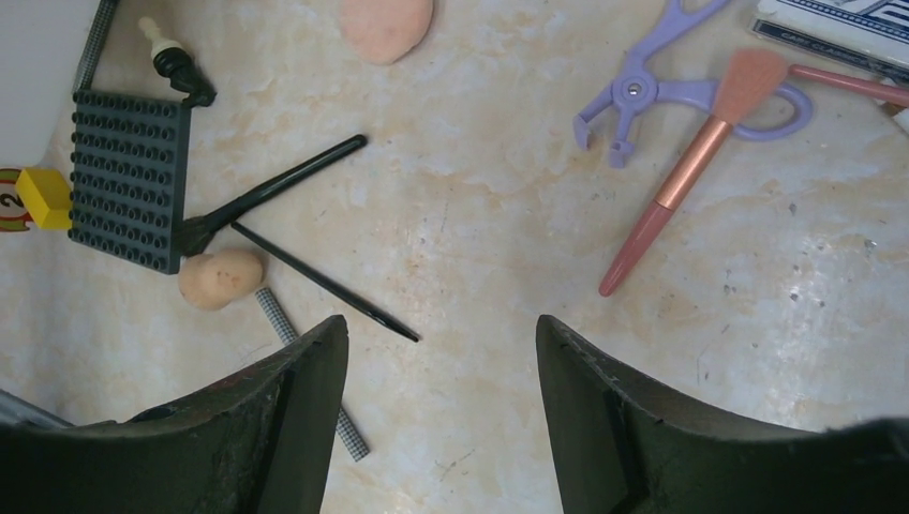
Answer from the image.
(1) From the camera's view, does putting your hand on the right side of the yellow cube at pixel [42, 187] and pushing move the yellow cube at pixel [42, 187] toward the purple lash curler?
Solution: no
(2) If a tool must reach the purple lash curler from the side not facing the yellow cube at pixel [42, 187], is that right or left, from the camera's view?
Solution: right
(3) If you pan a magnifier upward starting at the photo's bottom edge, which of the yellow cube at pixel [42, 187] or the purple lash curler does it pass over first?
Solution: the yellow cube
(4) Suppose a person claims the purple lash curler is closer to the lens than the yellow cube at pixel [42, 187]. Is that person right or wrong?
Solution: right
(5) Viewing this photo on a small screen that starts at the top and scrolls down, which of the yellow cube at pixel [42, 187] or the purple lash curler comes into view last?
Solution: the yellow cube
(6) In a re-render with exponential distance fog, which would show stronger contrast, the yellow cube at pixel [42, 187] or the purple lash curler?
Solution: the purple lash curler
